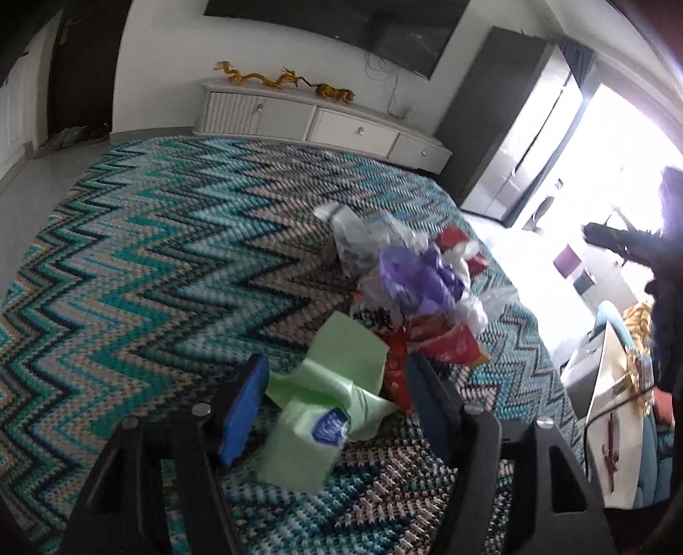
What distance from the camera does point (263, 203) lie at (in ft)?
0.809

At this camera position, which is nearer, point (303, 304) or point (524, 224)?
point (303, 304)

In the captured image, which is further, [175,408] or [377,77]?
[377,77]

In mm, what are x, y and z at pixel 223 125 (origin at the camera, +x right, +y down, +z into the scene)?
(-611, -803, 1106)

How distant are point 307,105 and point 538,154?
2004mm

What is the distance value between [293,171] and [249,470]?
0.314 metres

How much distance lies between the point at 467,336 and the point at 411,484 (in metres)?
0.115

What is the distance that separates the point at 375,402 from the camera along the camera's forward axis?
0.397 feet

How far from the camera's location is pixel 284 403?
0.112 meters

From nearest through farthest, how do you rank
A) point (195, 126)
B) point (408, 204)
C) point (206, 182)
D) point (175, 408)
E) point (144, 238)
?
point (175, 408)
point (144, 238)
point (206, 182)
point (408, 204)
point (195, 126)

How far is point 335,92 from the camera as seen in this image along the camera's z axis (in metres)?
1.340

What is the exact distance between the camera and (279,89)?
3.794ft

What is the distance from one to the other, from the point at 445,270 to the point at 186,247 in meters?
0.194

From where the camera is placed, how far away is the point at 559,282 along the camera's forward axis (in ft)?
7.213

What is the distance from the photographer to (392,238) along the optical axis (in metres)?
0.190

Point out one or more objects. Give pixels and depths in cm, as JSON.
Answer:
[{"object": "crumpled purple bag", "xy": [418, 278], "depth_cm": 16.9}, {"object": "light green wrapper", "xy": [323, 402], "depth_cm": 10.8}, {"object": "zigzag rug", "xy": [148, 265], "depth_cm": 15.5}]

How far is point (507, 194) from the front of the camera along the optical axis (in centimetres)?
199.8

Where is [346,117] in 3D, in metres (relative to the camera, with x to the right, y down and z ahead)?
(0.035, -0.954, 1.364)
